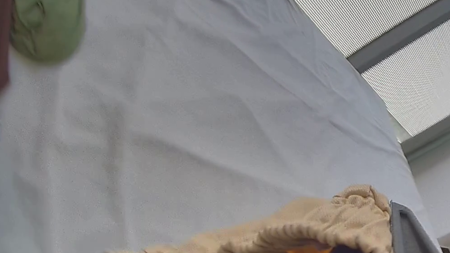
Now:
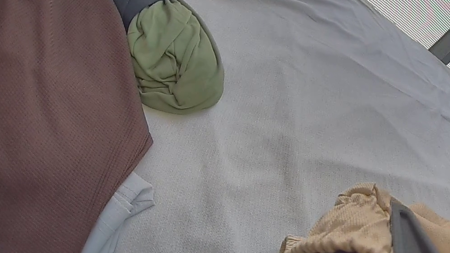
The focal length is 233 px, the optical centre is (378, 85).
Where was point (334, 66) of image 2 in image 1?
[210, 48]
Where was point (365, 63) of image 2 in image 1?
[253, 52]
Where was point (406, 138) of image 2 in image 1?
[271, 136]
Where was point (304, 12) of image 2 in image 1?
out of view
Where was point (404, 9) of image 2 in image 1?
[329, 10]
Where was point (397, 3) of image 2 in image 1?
[324, 3]
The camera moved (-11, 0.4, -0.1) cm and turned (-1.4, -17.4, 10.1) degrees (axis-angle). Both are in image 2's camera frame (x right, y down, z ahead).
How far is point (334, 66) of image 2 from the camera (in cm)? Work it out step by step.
In image 1: (210, 48)
Lens distortion: too large to triangulate
Depth by eye ≈ 46.0 cm
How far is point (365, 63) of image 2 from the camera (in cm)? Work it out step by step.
In image 1: (253, 52)
Lens distortion: too large to triangulate
Depth by eye ≈ 58.0 cm
